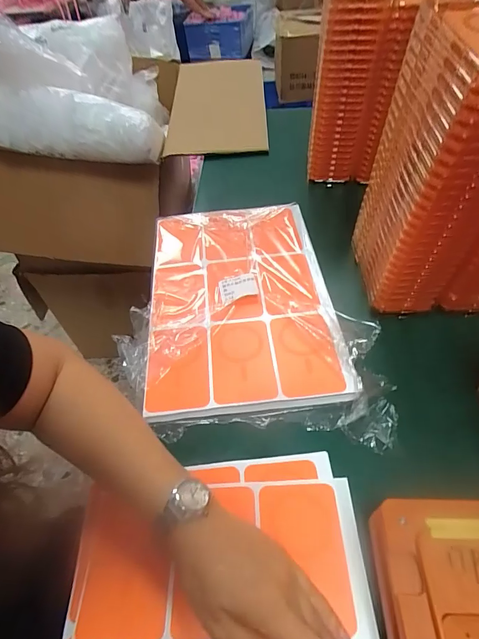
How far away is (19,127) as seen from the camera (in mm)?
677

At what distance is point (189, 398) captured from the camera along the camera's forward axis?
0.400 meters

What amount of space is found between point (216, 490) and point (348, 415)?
15.3cm

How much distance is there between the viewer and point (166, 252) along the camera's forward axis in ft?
1.847

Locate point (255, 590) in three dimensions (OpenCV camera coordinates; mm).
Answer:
(11, 188, 258)

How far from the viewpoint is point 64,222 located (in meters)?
0.808

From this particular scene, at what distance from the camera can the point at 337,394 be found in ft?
1.318

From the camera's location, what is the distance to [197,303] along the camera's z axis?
0.487 meters

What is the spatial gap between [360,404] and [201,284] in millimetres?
257

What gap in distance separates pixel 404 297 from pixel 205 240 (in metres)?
0.291

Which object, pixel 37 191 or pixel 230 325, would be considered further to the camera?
pixel 37 191

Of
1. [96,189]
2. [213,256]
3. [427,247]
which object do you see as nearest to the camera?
[427,247]

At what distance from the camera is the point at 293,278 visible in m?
0.499

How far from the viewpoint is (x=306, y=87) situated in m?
1.823

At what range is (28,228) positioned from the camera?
32.14 inches

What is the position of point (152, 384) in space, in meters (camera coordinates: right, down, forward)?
(-0.097, 0.072, 0.412)

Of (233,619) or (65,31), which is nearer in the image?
(233,619)

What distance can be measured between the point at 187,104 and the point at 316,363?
3.126 feet

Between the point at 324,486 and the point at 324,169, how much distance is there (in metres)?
0.544

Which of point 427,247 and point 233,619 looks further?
point 427,247

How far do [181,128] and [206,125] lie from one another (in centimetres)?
9.2

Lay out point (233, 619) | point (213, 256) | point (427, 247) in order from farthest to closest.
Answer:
point (213, 256)
point (427, 247)
point (233, 619)

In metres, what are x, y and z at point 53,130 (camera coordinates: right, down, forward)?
(-0.336, -0.342, 0.671)
